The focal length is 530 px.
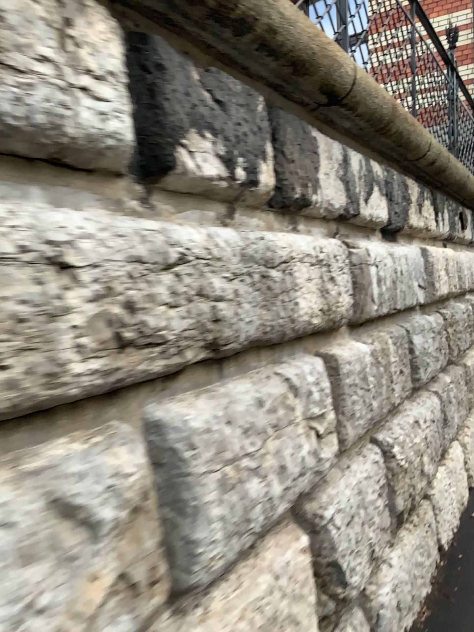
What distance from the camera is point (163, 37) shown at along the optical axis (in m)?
1.25

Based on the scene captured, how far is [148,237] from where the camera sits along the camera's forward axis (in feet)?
3.53

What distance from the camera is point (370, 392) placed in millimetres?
2197

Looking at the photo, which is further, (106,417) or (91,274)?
(106,417)

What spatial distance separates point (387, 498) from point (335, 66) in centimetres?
170

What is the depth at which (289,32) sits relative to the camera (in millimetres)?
1468

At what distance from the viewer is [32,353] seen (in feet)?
2.67

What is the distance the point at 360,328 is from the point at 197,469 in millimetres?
1396

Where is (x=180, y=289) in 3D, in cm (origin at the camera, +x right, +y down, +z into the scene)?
(-12, -4, 114)

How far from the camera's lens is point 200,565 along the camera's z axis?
1.13 meters

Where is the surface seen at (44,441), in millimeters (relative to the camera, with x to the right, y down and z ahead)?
(-327, 227, 901)

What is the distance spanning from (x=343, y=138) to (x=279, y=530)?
1622mm

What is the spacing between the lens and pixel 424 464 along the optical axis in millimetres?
2756

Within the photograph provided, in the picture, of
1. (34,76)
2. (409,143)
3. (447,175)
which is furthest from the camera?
(447,175)

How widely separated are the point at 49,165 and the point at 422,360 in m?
2.49

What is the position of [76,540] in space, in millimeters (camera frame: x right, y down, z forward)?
(-251, 365, 831)

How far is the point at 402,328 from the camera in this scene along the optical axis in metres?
2.68

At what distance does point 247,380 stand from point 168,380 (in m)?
0.26

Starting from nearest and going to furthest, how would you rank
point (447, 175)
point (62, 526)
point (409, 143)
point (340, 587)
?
point (62, 526)
point (340, 587)
point (409, 143)
point (447, 175)

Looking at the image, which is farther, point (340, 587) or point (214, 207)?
point (340, 587)

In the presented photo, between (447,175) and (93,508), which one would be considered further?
(447,175)

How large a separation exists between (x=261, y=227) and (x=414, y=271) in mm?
1442

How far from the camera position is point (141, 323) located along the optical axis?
1.04 meters
